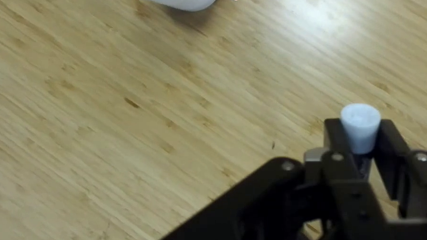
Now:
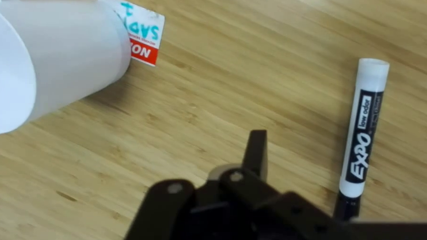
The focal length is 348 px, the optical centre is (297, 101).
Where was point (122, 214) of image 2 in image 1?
[175, 122]
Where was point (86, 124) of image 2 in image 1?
[169, 41]
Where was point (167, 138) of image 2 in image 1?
[231, 58]
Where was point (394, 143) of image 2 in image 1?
[404, 74]
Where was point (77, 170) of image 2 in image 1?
[148, 80]
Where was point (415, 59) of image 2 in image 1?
[425, 12]
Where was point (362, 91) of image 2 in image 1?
moved
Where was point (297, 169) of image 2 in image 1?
[329, 90]
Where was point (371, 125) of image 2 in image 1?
moved
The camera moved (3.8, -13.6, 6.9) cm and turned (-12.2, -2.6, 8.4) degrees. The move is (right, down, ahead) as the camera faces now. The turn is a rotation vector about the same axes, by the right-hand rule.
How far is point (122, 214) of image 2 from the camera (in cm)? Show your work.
In image 1: (175, 122)
Lens distortion: small
Corrected for the turn = (175, 122) rotated by (12.2, 2.6, -8.4) degrees = (191, 64)
Disparity in y = 64 - 214 = -150 px
Pixels from centre = 64 - 101 = -37 px
Depth = (focal length * move down - pixels from centre * move ahead) / disparity = (348 * (-13.6) - (-37) * 6.9) / (-150) = (-4732.8 - (-255.3)) / (-150) = -4477.5 / (-150) = 29.9 cm
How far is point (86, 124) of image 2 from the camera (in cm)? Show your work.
In image 1: (169, 41)
Lens distortion: small
Corrected for the turn = (169, 41) rotated by (12.2, 2.6, -8.4) degrees = (167, -18)
Disparity in y = -18 - 124 = -142 px
Pixels from centre = -18 - 101 = -119 px
Depth = (focal length * move down - pixels from centre * move ahead) / disparity = (348 * (-13.6) - (-119) * 6.9) / (-142) = (-4732.8 - (-821.1)) / (-142) = -3911.7 / (-142) = 27.5 cm
